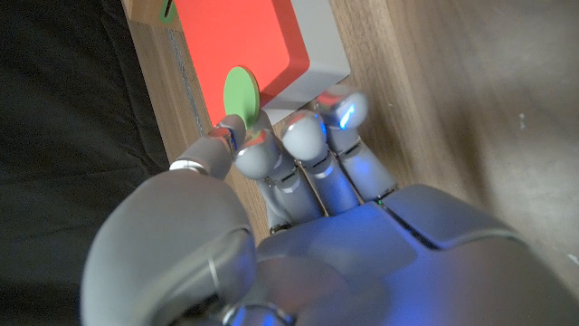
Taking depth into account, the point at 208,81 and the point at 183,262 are 0.185m apart.
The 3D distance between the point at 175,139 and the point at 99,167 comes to 0.204m.
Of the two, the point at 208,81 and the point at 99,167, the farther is the point at 99,167.
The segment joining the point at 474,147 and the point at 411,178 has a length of 0.045m.
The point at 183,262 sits 0.045m from the camera.
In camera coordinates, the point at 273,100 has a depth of 0.174m.
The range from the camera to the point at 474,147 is 0.140m.
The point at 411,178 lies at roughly 0.170m from the camera.
